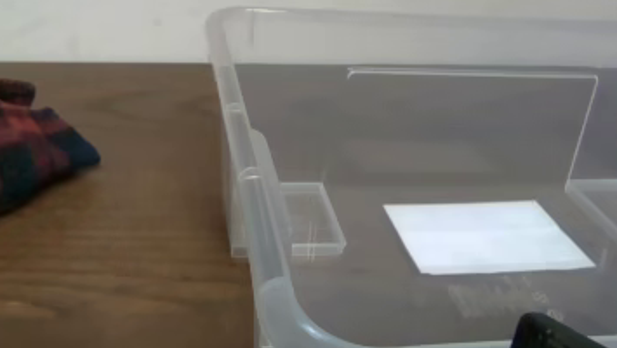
Prompt: How far does the spot at pixel (167, 119) lie from the point of view of this shot?
Response: ~502 mm

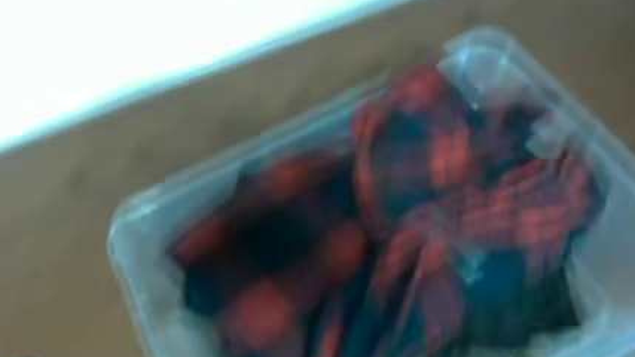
Prompt: How far does the spot at pixel (376, 195) lie from the point of view of this shot?
Response: ~356 mm

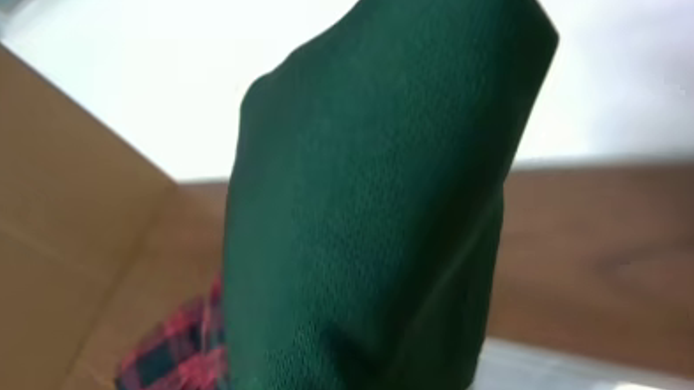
Prompt: How far does the spot at pixel (678, 166) lie from the point of view of this shot?
Response: ~490 mm

